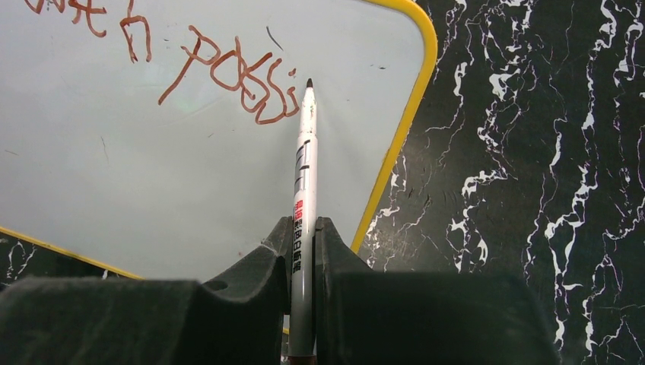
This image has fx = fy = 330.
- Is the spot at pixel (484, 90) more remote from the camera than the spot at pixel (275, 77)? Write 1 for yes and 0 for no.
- 1
